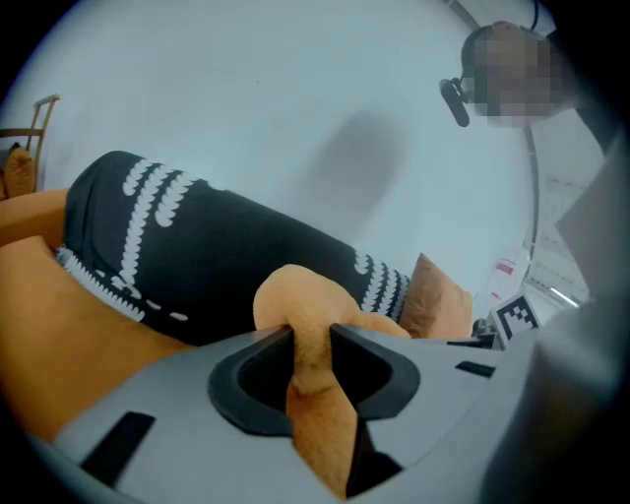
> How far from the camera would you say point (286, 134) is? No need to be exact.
around 28 centimetres
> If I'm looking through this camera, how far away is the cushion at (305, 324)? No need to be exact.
around 10 centimetres
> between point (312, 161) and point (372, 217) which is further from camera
point (372, 217)
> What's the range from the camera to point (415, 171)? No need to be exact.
around 37 centimetres
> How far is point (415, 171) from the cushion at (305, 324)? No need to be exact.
around 51 centimetres
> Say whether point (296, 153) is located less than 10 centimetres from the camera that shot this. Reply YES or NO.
NO
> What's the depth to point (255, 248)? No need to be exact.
around 28 centimetres
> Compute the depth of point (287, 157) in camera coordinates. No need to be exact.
around 30 centimetres
